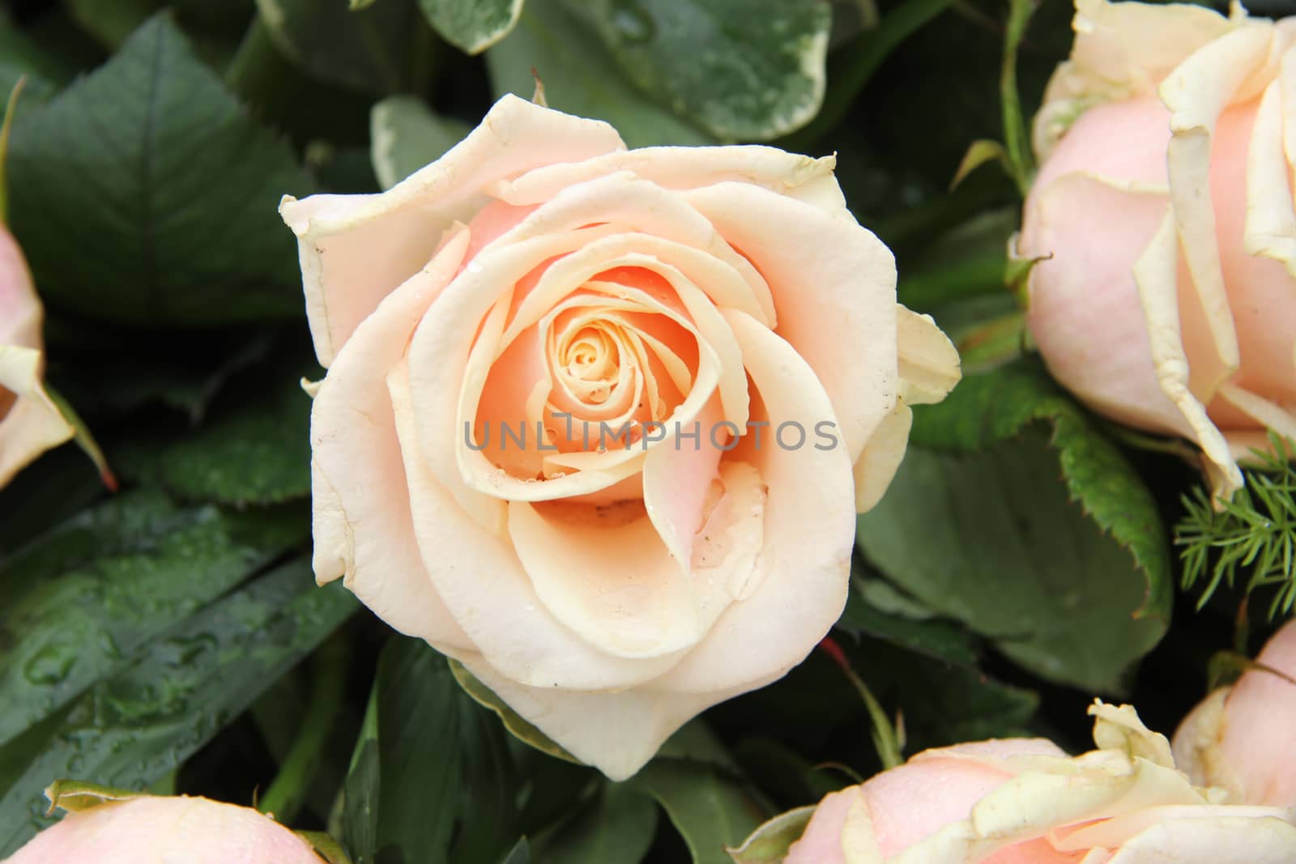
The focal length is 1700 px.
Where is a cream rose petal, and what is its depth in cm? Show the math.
Pixel: (377, 466)
Endpoints: (373, 610), (451, 229)
Size in the image = √((451 - 373)² + (610 - 229)²) = 389 px
Actual size ≈ 4.1 cm
Depth = focal length · actual size / size in the image = 1700 · 4.1 / 389 = 17.9 cm
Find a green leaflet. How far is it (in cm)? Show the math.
Pixel: (1027, 529)
Endpoints: (923, 412), (1138, 656)
Size in the image = √((1138 - 923)² + (656 - 412)²) = 325 px
Actual size ≈ 4.7 cm
Depth = focal length · actual size / size in the image = 1700 · 4.7 / 325 = 24.6 cm
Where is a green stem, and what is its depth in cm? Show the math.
Pixel: (310, 732)
Endpoints: (279, 820), (343, 635)
Size in the image = √((343 - 279)² + (820 - 635)²) = 196 px
Actual size ≈ 2.7 cm
Depth = focal length · actual size / size in the image = 1700 · 2.7 / 196 = 23.4 cm
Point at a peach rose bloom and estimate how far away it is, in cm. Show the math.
Pixel: (587, 355)
Endpoints: (375, 194), (831, 624)
Size in the image = √((831 - 375)² + (624 - 194)²) = 627 px
Actual size ≈ 6.6 cm
Depth = focal length · actual size / size in the image = 1700 · 6.6 / 627 = 17.9 cm
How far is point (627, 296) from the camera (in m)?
0.182
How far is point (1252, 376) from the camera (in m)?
0.210
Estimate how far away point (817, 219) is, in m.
0.178
